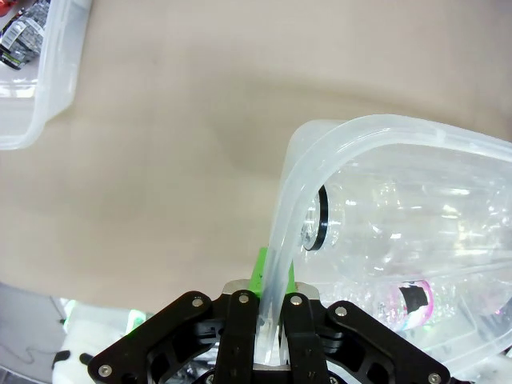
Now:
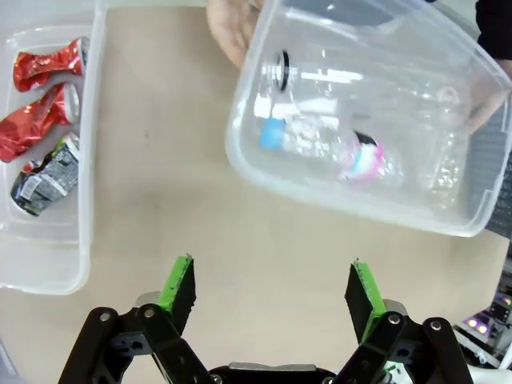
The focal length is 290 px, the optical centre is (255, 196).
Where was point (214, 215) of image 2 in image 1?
[226, 76]
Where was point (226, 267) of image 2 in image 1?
[234, 148]
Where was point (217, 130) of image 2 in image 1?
out of view
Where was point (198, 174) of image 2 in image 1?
[212, 22]
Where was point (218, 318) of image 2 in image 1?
[216, 217]
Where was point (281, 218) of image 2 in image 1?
[313, 93]
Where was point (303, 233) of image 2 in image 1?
[340, 120]
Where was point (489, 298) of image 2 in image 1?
out of view
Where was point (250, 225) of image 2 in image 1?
[271, 95]
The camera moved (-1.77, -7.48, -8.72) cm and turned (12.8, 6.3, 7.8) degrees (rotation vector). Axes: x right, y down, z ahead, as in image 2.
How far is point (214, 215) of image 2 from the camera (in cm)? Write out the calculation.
In image 1: (226, 76)
Lens distortion: too large to triangulate
Depth ≈ 36.9 cm
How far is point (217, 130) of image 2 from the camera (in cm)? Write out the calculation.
In image 1: out of view, so can't triangulate
Depth ≈ 35.2 cm
